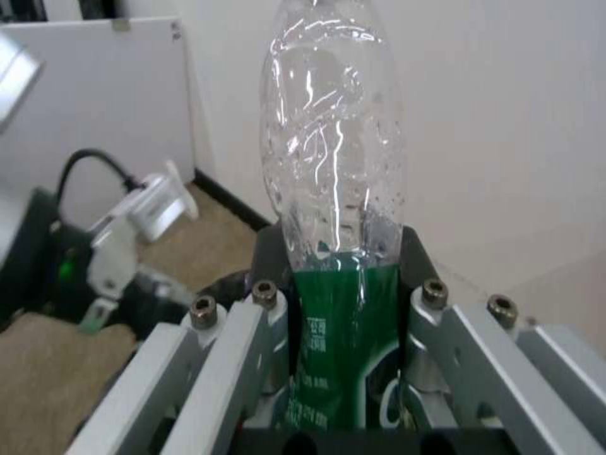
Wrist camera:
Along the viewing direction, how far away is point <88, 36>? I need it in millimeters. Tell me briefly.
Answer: Point <88, 36> lies at roughly 730 mm from the camera.
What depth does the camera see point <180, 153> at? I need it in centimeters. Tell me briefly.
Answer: The z-distance from the camera to point <180, 153> is 101.2 cm.
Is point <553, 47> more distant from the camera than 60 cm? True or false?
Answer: False.
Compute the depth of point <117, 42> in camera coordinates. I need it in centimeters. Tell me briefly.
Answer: Along the camera's viewing axis, point <117, 42> is 77.9 cm out.
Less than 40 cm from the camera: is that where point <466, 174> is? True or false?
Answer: False.
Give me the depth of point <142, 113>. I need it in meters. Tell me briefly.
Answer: From the lens, point <142, 113> is about 0.876 m away.
